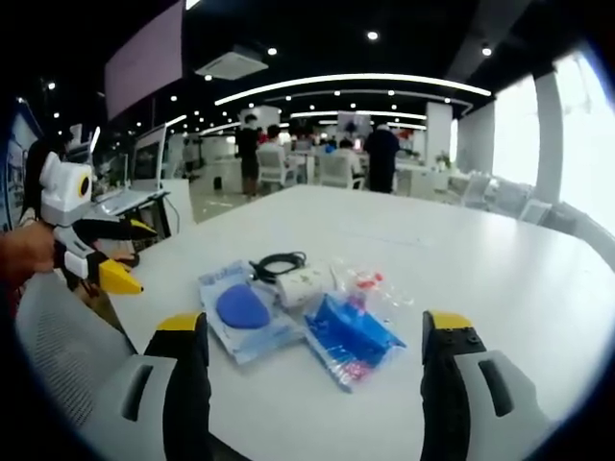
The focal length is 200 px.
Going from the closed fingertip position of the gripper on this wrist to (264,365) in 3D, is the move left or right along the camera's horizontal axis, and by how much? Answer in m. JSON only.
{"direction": "left", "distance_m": 0.071}

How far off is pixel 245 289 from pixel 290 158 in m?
3.45

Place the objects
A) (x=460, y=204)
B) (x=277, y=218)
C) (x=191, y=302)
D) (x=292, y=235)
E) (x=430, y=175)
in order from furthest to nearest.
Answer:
1. (x=430, y=175)
2. (x=460, y=204)
3. (x=277, y=218)
4. (x=292, y=235)
5. (x=191, y=302)

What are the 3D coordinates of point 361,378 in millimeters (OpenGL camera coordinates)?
(60, -184, -190)

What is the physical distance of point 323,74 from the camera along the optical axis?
3.34 m

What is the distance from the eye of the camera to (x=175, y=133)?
3932mm

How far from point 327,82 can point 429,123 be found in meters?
2.90

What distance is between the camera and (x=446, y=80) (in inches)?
100.34

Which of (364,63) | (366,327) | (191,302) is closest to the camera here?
(366,327)

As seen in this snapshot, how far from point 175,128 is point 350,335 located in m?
5.72

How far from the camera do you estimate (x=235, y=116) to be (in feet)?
15.59

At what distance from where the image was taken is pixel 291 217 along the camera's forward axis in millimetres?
721

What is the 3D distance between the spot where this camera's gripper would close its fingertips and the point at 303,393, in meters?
0.14

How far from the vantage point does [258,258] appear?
0.46 m

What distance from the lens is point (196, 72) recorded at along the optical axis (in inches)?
85.57

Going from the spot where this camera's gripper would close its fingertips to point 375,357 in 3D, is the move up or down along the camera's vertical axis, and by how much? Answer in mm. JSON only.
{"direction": "down", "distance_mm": 99}

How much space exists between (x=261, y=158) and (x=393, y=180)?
1.95 meters

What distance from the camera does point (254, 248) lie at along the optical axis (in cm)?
50.8

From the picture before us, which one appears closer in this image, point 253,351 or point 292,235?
point 253,351

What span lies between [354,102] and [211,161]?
425.4 cm

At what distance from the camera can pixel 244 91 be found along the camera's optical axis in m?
3.95

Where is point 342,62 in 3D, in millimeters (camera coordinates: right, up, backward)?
(585, 3147, -2956)

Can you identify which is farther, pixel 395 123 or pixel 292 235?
pixel 395 123

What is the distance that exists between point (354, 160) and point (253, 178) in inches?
76.01

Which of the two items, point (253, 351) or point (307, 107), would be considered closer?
point (253, 351)

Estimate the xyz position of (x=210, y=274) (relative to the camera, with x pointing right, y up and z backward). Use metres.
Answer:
(-0.198, -0.093, -0.358)

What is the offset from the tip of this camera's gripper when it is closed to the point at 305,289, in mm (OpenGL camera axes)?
(-21, -36, -159)
